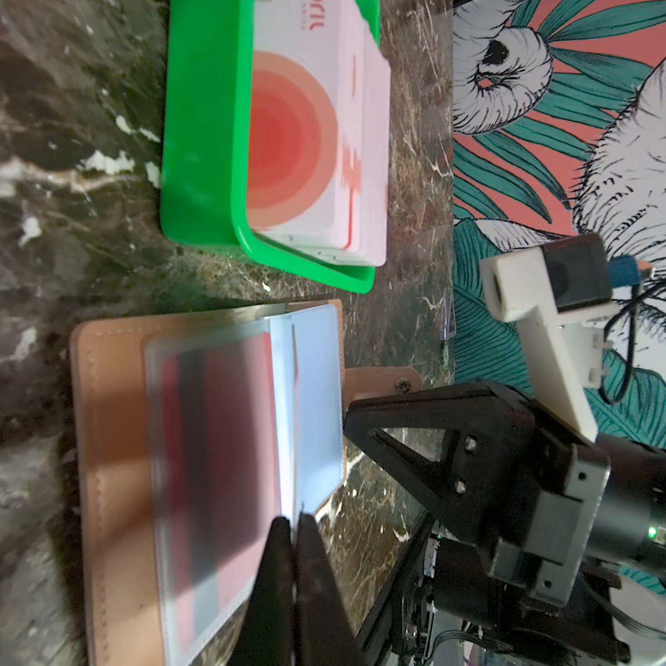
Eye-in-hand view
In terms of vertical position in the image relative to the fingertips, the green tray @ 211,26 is further up.
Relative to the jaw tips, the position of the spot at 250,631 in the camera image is lower.
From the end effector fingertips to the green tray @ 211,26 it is 13 cm.
